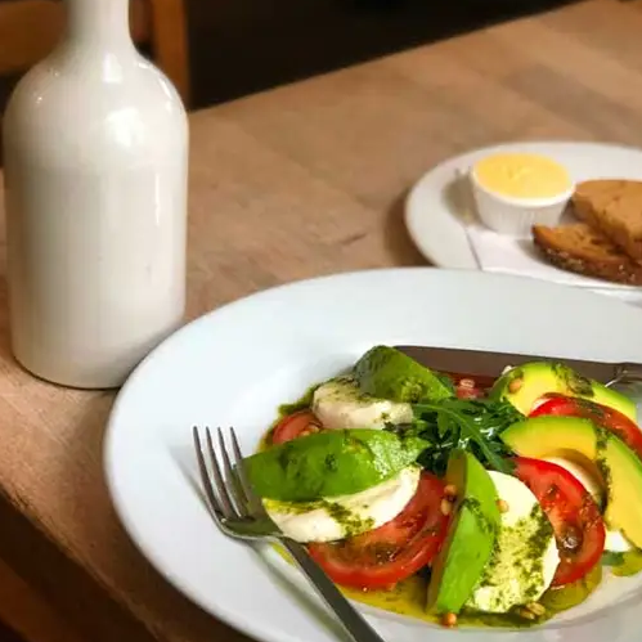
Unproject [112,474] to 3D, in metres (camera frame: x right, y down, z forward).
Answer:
(-0.11, 0.08, 0.76)

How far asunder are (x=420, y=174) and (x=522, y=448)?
1.40 feet

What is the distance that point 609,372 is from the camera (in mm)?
875

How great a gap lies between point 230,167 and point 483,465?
0.46m

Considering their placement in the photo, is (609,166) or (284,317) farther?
(609,166)

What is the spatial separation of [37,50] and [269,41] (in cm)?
193

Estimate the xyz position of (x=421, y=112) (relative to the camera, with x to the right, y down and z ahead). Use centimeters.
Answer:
(9, -18, 124)

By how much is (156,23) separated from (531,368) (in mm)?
720

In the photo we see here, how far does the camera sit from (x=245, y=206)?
1085mm

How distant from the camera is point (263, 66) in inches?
121

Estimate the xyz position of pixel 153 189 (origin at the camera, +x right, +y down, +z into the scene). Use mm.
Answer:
(-98, -77, 821)

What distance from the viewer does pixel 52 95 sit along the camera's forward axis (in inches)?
30.9

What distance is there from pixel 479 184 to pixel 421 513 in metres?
0.39

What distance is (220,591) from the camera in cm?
69

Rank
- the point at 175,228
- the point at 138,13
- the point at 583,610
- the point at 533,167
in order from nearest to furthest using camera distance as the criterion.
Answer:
the point at 583,610 < the point at 175,228 < the point at 533,167 < the point at 138,13

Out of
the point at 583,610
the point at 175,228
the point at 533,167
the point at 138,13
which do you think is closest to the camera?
the point at 583,610

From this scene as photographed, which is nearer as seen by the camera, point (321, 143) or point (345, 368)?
point (345, 368)

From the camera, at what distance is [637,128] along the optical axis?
4.13 ft

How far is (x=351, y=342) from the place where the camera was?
915mm

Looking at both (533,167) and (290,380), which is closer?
(290,380)

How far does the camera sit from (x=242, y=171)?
44.4 inches

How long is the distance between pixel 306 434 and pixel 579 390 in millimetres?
160

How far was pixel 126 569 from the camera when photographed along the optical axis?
2.47 feet
